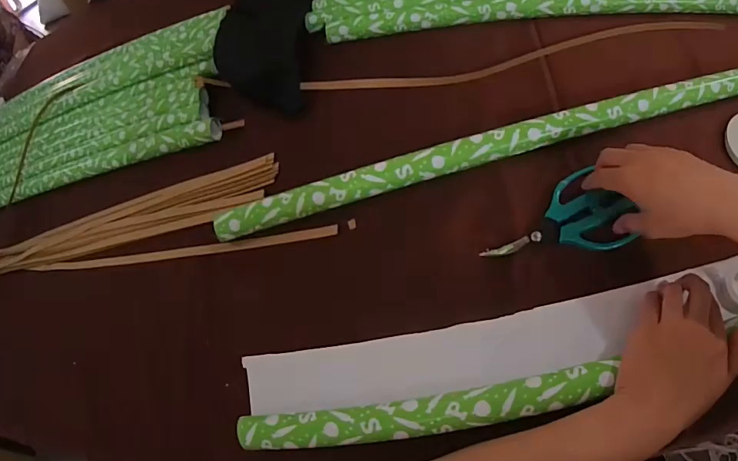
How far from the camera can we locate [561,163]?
0.423 m

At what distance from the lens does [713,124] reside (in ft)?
1.265

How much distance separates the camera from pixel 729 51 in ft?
1.364

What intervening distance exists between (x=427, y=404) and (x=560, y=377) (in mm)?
102

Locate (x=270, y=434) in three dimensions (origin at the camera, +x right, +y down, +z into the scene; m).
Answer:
(-0.089, 0.168, 0.366)

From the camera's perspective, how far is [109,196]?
561 mm

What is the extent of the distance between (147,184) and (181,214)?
92 mm

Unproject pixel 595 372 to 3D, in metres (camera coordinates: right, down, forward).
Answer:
(0.162, 0.109, 0.312)

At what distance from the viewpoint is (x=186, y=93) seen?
0.599 metres

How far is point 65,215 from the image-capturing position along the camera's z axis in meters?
0.570

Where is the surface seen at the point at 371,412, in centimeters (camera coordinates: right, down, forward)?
(-0.3, 14.1, 35.0)

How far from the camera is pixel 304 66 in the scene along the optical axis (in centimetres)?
58.4

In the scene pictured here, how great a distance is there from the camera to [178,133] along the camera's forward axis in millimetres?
567

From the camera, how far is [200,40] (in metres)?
0.604
